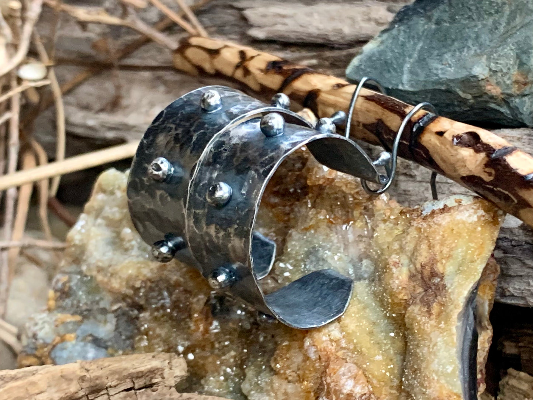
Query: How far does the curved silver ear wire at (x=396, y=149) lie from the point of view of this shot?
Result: 9.7 centimeters
